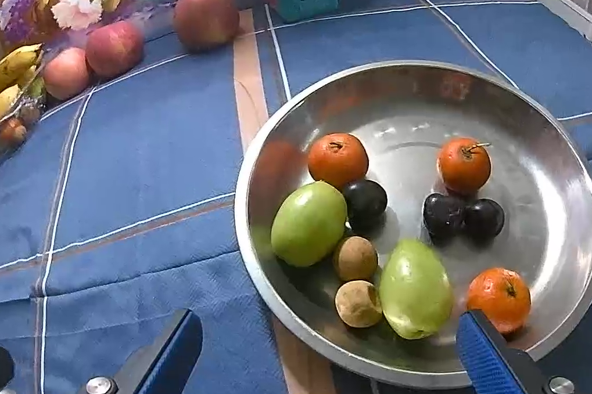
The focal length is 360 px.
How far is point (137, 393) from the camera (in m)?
0.066
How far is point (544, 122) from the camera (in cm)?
21.7
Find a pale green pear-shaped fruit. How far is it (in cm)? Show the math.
Location: (414, 289)
Edge pixels: (377, 305), (447, 274)
Size in pixels = √((447 − 377)² + (305 − 274)²) = 77 px
Real size ≈ 3.8 cm
Distance from the camera = focal length × real size ÷ size in pixels = 360 × 3.8 ÷ 77 = 17.8 cm
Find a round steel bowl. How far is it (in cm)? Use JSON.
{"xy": [549, 120], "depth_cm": 21.4}
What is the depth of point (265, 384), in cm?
17.7
